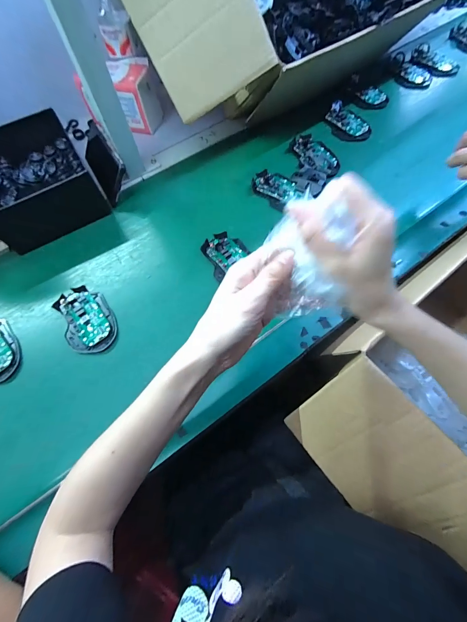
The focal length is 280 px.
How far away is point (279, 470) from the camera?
16.55 inches

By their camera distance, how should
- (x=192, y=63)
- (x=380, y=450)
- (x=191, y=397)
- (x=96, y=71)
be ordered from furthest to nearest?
(x=192, y=63) → (x=96, y=71) → (x=380, y=450) → (x=191, y=397)

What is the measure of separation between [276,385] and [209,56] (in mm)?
556

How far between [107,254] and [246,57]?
390 millimetres

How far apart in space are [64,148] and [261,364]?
610 mm

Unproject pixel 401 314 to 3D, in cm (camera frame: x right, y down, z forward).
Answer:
(13.9, 0.3, 23.3)

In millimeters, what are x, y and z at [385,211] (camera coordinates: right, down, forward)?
(107, -70, 199)

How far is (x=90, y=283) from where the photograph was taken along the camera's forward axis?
0.465 meters

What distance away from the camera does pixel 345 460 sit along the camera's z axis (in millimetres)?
373

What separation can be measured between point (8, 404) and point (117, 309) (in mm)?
193

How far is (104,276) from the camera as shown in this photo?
1.556 feet

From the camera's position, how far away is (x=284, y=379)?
498mm

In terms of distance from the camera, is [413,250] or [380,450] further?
[413,250]

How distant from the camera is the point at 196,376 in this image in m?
0.234

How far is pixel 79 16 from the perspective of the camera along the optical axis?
35.7cm

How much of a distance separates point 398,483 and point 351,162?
23.76 inches

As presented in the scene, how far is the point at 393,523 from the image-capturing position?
0.346 meters

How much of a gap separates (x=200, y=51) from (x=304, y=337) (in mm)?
479

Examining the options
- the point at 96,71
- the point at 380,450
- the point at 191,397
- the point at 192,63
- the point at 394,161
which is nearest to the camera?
the point at 191,397

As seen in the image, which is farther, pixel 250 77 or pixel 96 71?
pixel 250 77

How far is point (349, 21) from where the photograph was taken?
479 mm

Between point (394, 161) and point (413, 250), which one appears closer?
point (413, 250)

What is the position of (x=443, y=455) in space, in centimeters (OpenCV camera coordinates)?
(22.5, 15.4, 30.2)
